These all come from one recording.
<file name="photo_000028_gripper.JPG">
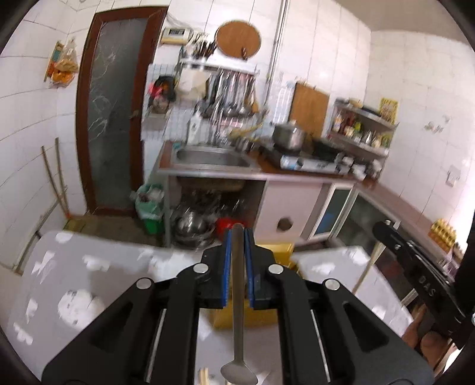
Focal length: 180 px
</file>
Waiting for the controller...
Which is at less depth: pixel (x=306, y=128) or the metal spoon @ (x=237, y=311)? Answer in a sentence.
Weighing pixel (x=306, y=128) against the metal spoon @ (x=237, y=311) for camera distance, the nearer is the metal spoon @ (x=237, y=311).
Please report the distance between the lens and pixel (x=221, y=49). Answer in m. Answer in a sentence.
Looking through the camera, pixel (x=221, y=49) is about 1.08 m away.
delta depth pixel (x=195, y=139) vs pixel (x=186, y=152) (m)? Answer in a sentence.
The range offset of pixel (x=195, y=139) beyond pixel (x=186, y=152) is 0.21 m.
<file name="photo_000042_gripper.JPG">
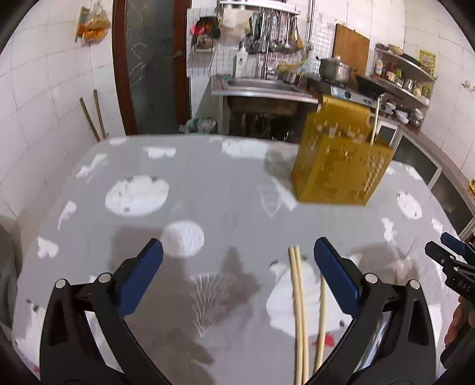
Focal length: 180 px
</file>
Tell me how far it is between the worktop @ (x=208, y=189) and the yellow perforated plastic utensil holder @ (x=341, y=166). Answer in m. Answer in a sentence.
From the worktop @ (x=208, y=189) to the yellow perforated plastic utensil holder @ (x=341, y=166) it is 0.22 m.
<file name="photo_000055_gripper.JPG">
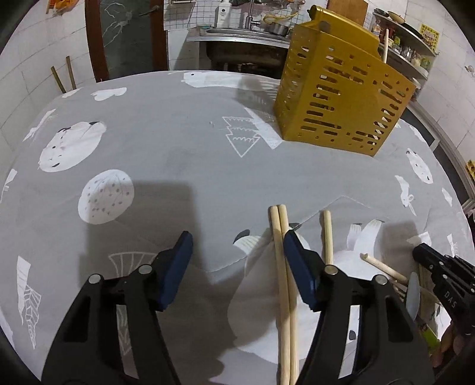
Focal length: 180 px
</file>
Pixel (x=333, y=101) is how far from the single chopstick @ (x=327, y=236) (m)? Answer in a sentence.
The vector from the single chopstick @ (x=327, y=236) to pixel (x=333, y=101) has a length of 0.13 m.
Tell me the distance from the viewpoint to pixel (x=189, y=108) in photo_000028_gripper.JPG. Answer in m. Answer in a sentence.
Pixel (x=189, y=108) in photo_000028_gripper.JPG is at a depth of 1.26 m.
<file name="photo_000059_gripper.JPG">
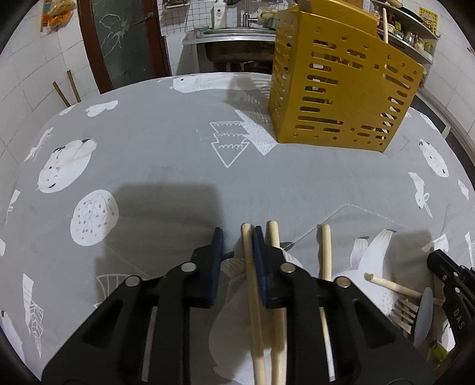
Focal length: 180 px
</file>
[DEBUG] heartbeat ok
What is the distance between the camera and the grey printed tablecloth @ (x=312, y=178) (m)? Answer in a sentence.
In this image, the depth of the grey printed tablecloth @ (x=312, y=178) is roughly 0.15 m.
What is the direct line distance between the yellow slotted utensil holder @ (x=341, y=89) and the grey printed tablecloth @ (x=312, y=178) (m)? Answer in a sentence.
Going straight from the yellow slotted utensil holder @ (x=341, y=89) to the grey printed tablecloth @ (x=312, y=178) covers 0.09 m.
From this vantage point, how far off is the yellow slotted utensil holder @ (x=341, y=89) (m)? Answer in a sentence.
Seen from the camera, the yellow slotted utensil holder @ (x=341, y=89) lies at a depth of 0.12 m.
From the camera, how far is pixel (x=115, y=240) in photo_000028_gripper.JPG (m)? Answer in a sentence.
Pixel (x=115, y=240) in photo_000028_gripper.JPG appears at a camera distance of 1.22 m.
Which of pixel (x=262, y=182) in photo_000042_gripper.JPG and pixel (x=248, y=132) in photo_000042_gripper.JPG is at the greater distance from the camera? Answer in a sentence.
Out of pixel (x=262, y=182) in photo_000042_gripper.JPG and pixel (x=248, y=132) in photo_000042_gripper.JPG, the one further from the camera is pixel (x=248, y=132) in photo_000042_gripper.JPG.
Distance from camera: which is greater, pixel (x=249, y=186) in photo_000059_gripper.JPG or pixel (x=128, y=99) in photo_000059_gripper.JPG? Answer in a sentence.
Between pixel (x=249, y=186) in photo_000059_gripper.JPG and pixel (x=128, y=99) in photo_000059_gripper.JPG, the more distant from the lens is pixel (x=128, y=99) in photo_000059_gripper.JPG.
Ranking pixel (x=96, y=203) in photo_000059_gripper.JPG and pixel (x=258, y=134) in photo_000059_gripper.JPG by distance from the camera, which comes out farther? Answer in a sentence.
Of pixel (x=96, y=203) in photo_000059_gripper.JPG and pixel (x=258, y=134) in photo_000059_gripper.JPG, the more remote from the camera is pixel (x=258, y=134) in photo_000059_gripper.JPG.
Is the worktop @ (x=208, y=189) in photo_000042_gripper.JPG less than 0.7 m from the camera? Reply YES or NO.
YES.
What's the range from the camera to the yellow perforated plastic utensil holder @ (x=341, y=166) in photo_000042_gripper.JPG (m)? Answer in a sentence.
The yellow perforated plastic utensil holder @ (x=341, y=166) in photo_000042_gripper.JPG is at a depth of 0.24 m.
